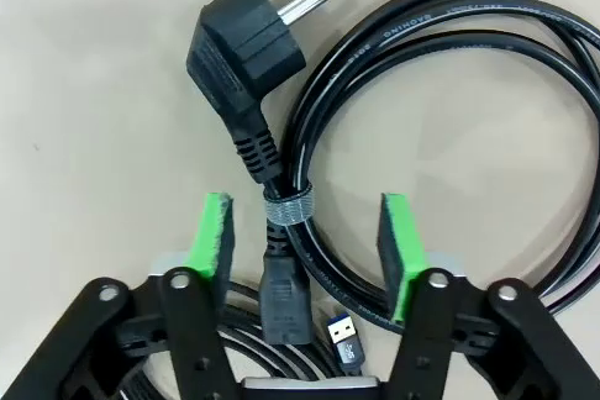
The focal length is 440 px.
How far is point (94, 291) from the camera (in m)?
0.10
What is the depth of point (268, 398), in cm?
7.4
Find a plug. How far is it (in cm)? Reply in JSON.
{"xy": [243, 53], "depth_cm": 13.2}
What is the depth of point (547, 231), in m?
0.17
